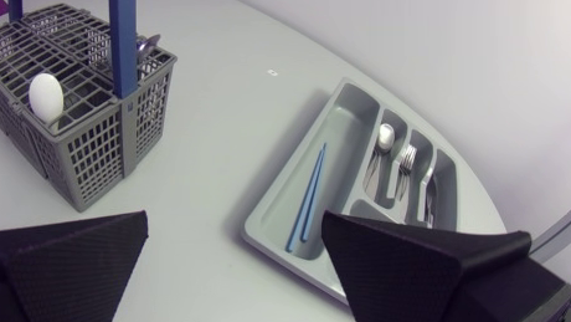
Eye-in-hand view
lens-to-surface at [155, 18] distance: 50.6 cm
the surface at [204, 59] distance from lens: 46.7 cm
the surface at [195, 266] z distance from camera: 24.9 cm
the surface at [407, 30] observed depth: 59.5 cm
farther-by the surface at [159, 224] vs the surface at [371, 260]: 18.5 cm
